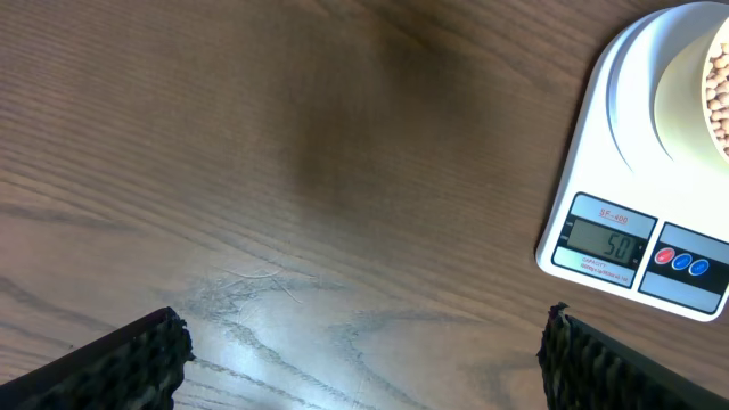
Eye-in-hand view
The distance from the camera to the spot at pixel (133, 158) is 24.7 cm.
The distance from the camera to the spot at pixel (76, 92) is 24.3 cm.
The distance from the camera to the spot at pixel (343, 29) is 26.4 cm.
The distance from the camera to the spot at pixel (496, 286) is 27.4 cm.
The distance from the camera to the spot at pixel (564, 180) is 26.4 cm.
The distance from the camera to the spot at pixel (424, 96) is 27.0 cm.
